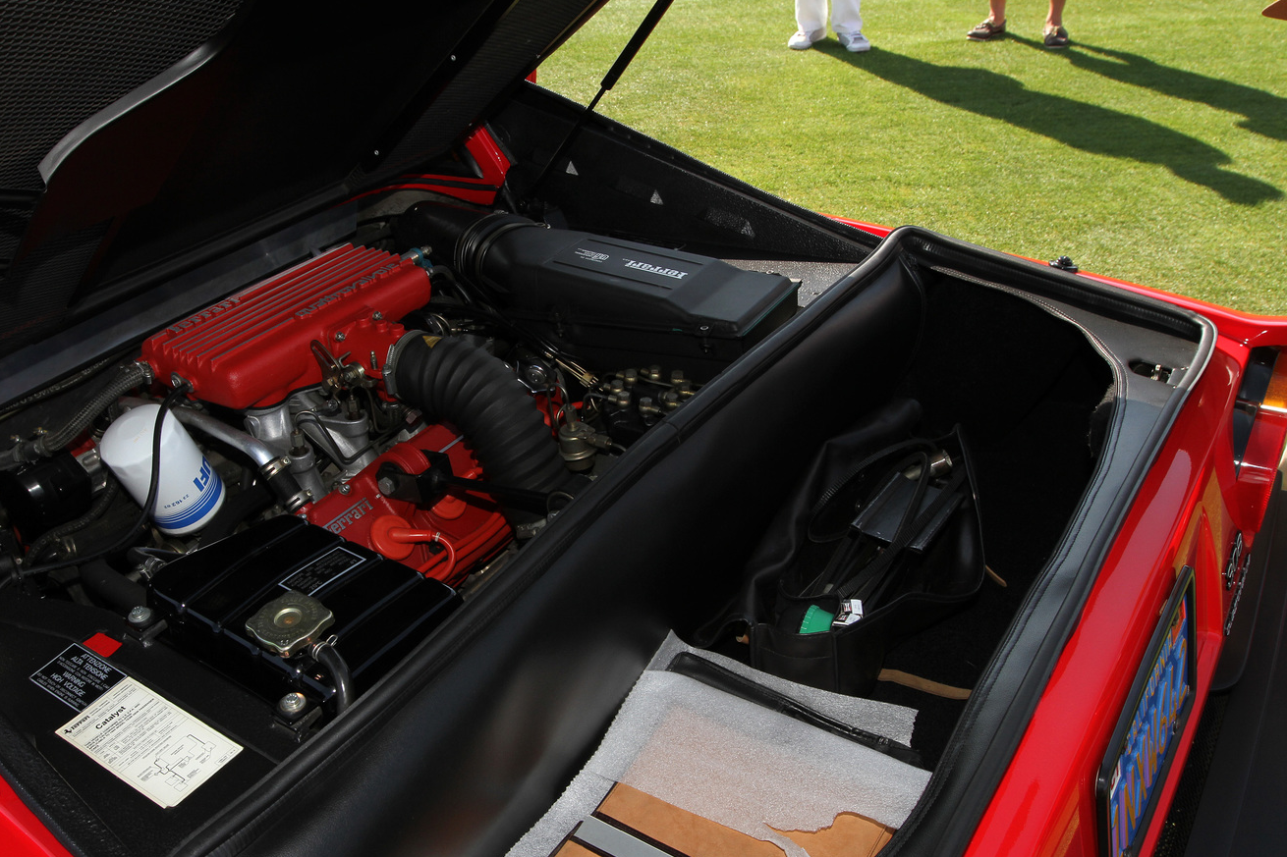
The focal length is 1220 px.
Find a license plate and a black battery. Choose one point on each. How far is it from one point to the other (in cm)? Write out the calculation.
License plate: at (1144, 742), depth ~ 98.0 cm
Black battery: at (307, 568), depth ~ 114.3 cm
Gap across the image ~ 71.3 cm
Depth gap = 114.3 - 98.0 = 16.3 cm
Distance = sqrt(gap across the image**2 + depth gap**2) = sqrt(71.3**2 + 16.3**2) = 73.1 cm
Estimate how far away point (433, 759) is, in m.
0.919
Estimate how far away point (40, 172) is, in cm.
102.3
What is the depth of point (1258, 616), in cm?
119.9
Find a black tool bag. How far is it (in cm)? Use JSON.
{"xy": [862, 554], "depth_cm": 130.8}
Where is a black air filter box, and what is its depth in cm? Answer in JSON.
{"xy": [605, 289], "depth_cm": 147.6}
